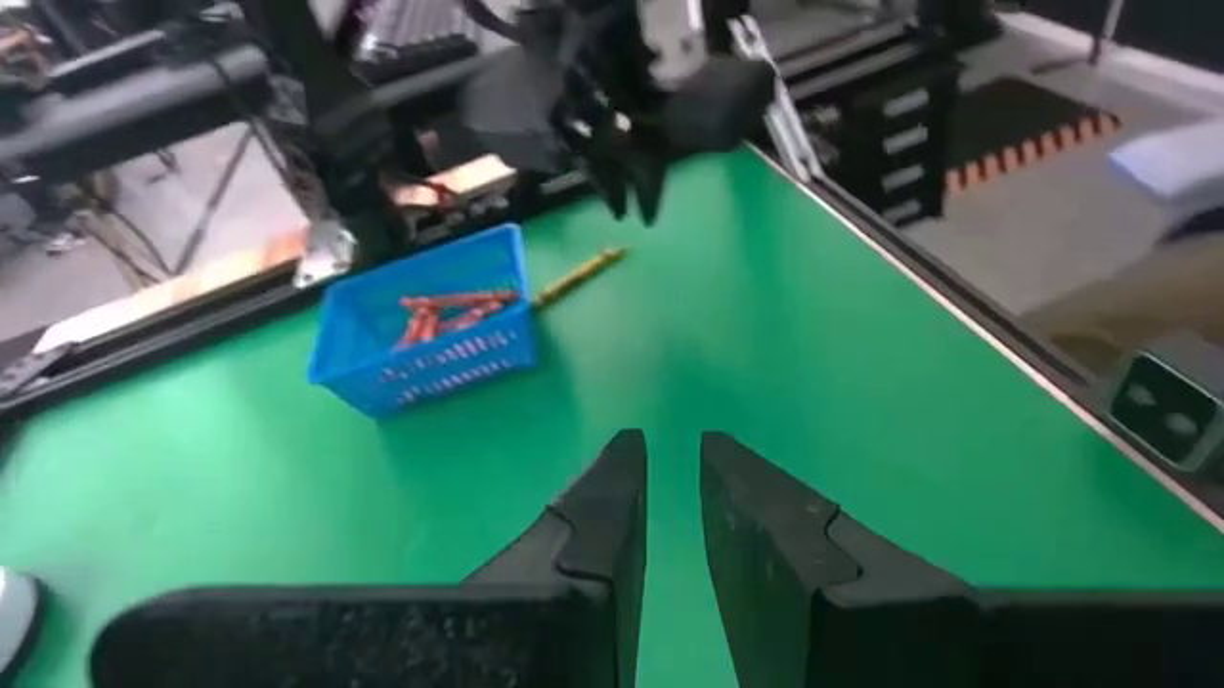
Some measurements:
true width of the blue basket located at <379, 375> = 16.1 cm
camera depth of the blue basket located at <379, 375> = 40.3 cm
